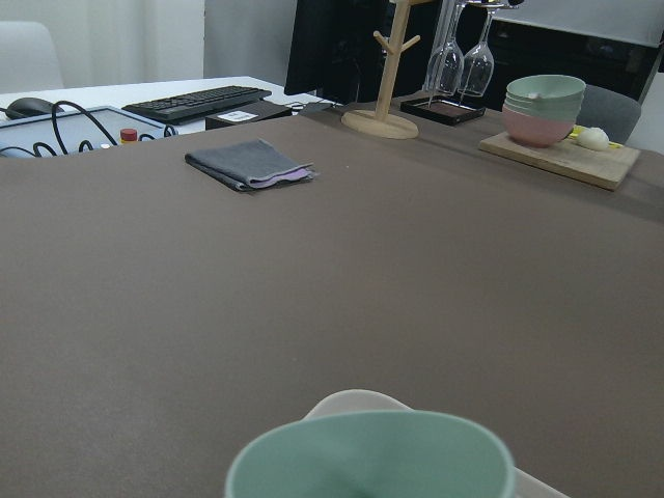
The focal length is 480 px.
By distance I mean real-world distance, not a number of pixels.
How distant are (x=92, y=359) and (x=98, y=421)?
0.167 feet

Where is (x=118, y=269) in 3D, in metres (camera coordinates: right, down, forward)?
(-0.172, 0.014, 0.388)

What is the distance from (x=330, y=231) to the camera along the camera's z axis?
1.644ft

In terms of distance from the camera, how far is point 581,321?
41.9cm

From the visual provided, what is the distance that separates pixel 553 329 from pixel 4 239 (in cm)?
46.4

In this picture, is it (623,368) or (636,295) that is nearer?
(623,368)

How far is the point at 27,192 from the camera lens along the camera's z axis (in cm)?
48.2

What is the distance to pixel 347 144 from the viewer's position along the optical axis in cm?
79.2

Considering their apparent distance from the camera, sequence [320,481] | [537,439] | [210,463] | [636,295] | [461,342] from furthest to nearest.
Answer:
[636,295] → [461,342] → [537,439] → [210,463] → [320,481]

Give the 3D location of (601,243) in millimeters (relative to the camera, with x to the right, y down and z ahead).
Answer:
(323, -11, 579)

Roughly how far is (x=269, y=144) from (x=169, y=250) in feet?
0.999

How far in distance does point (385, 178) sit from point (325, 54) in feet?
1.477

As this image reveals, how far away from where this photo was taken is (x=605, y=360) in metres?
0.374

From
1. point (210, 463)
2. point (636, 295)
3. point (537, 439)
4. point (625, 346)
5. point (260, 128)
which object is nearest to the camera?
point (210, 463)

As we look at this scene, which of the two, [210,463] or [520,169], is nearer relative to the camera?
[210,463]

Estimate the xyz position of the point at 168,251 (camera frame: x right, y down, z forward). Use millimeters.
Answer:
(-144, 0, 423)

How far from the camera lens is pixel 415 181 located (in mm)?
680

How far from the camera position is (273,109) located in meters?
1.067

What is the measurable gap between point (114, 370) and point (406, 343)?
0.198m

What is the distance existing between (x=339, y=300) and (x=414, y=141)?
545 millimetres

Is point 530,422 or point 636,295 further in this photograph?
point 636,295

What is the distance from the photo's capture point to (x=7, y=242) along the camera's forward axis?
399 mm

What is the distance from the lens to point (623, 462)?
288 millimetres
